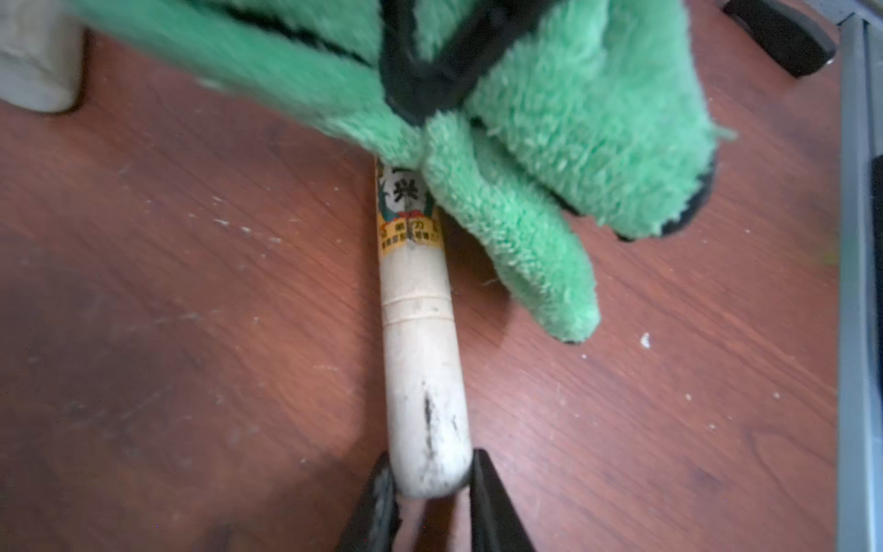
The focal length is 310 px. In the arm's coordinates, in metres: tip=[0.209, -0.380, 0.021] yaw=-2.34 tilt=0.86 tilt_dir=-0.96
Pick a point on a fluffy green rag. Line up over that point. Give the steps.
Fluffy green rag: pixel (584, 121)
Spot straight below the gripper: (434, 460)
Gap right in the image ≈ 0.016 m
Gap up in the image ≈ 0.064 m
Image right, in the arm's axes = (cos(yaw), sin(yaw)) = (cos(-2.34), sin(-2.34)) = (-0.696, -0.718)
Image up, in the arm's axes = (-sin(yaw), cos(yaw)) = (0.718, -0.696)
Move = gap right * image right + gap up * image up = 0.016 * (-0.696, -0.718) + 0.064 * (0.718, -0.696) = (0.035, -0.056) m
Goal = tip + move = (0.209, -0.380) + (0.035, -0.056) = (0.244, -0.436) m
Distance to move = sqrt(0.035^2 + (-0.056)^2) = 0.066 m
Lined up already (within 0.02 m)? 0.066 >= 0.02, so no
